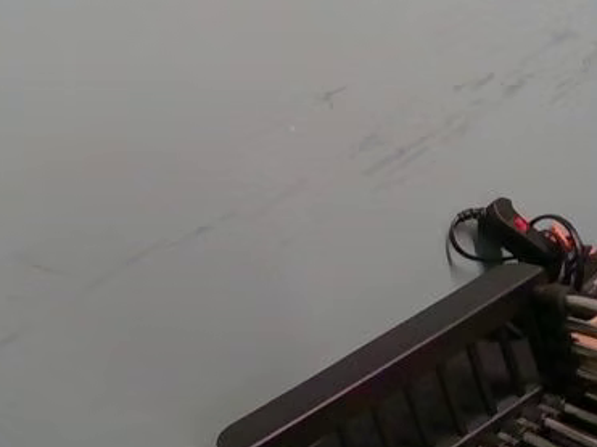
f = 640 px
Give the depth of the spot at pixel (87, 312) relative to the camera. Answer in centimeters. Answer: That's 39.4 cm.
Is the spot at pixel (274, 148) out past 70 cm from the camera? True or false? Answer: False
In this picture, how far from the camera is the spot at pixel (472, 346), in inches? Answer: Roughly 16.6 in.
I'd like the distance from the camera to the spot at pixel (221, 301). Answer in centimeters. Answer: 43.1 cm.
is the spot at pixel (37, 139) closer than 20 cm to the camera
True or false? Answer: False
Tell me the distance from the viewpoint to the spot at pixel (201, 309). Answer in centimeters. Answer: 42.7 cm from the camera.
